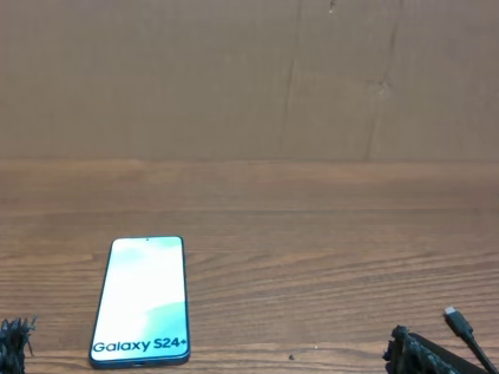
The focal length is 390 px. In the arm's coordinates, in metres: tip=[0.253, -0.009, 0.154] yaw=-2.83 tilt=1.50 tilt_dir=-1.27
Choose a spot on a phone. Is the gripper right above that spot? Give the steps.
Phone: at (140, 335)
Where the gripper would land: below the picture
Error right in the picture ≈ -0.047 m
Error up in the picture ≈ 0.145 m
Picture right, in the arm's axes = (cos(yaw), sin(yaw)) = (cos(-2.83), sin(-2.83)) = (-0.952, -0.307)
Picture up, in the arm's axes = (-sin(yaw), cos(yaw)) = (0.307, -0.952)
Move = error right × picture right + error up × picture up = -0.047 × (-0.952, -0.307) + 0.145 × (0.307, -0.952) = (0.089, -0.124) m
New position = tip + move = (0.253, -0.009) + (0.089, -0.124) = (0.342, -0.133) m
Distance to move = √(0.089² + (-0.124)²) = 0.153 m
Lined up (within 0.02 m)? 0.153 ≥ 0.02, so no
